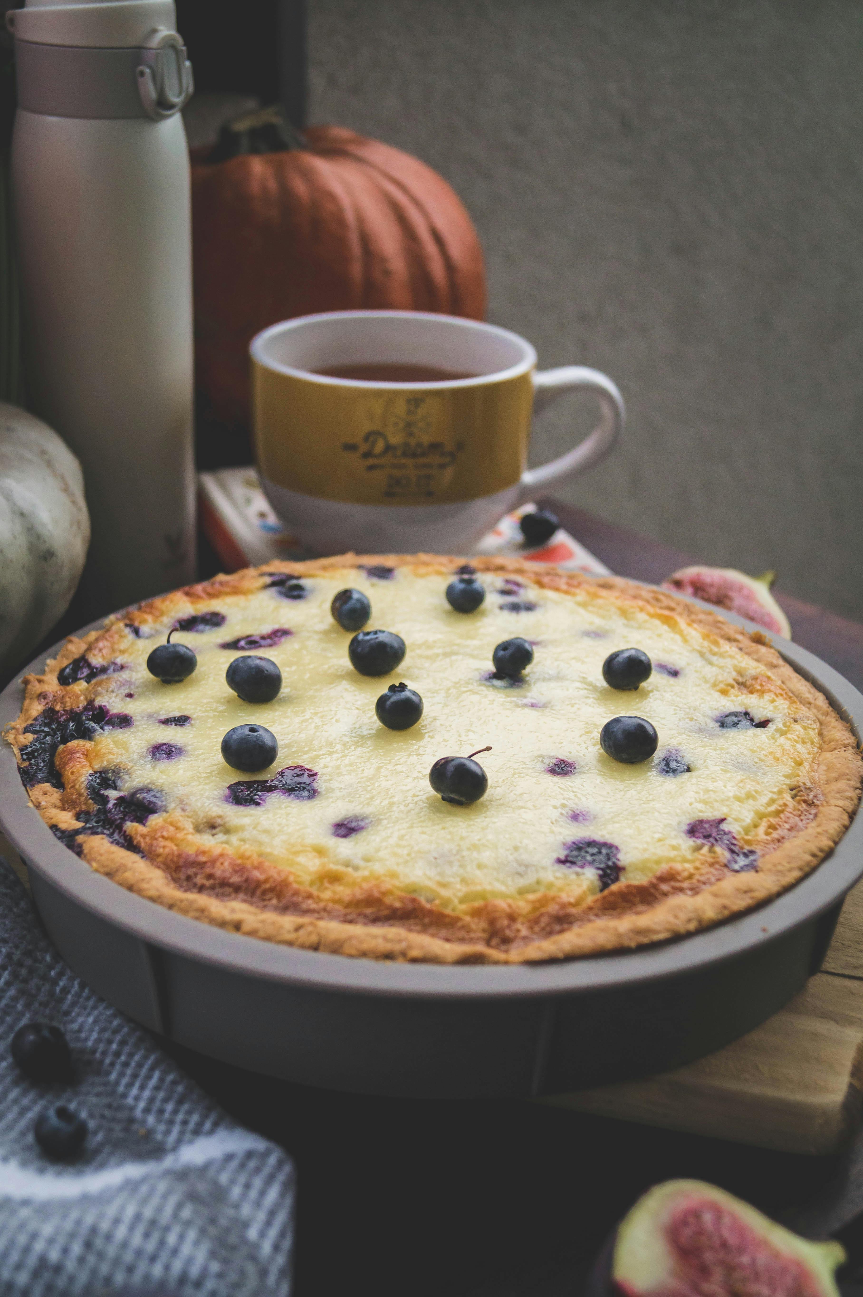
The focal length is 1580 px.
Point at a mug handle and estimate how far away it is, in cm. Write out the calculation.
Location: (590, 442)
Edges: (520, 503), (596, 370)
Span in pixels = sqrt((596 - 520)^2 + (503 - 370)^2) = 153 px
Real span ≈ 6.3 cm
Depth = focal length * real span / span in pixels = 1580 * 6.3 / 153 = 65.1 cm
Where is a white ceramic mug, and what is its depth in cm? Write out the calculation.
Location: (408, 428)
Edges: (256, 431), (621, 426)
Span in pixels = sqrt((621 - 256)^2 + (431 - 426)^2) = 365 px
Real span ≈ 14.3 cm
Depth = focal length * real span / span in pixels = 1580 * 14.3 / 365 = 61.9 cm
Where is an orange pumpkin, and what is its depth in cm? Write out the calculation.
Location: (316, 241)
Edges: (194, 275), (459, 202)
Span in pixels = sqrt((459 - 194)^2 + (275 - 202)^2) = 275 px
Real span ≈ 12.5 cm
Depth = focal length * real span / span in pixels = 1580 * 12.5 / 275 = 71.8 cm
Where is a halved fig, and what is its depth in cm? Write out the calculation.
Location: (732, 593)
Edges: (673, 572), (787, 617)
Span in pixels = sqrt((787 - 673)^2 + (617 - 572)^2) = 123 px
Real span ≈ 4.8 cm
Depth = focal length * real span / span in pixels = 1580 * 4.8 / 123 = 61.7 cm
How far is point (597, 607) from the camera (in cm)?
57.0
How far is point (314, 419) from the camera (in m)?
0.604
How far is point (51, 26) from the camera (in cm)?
54.5
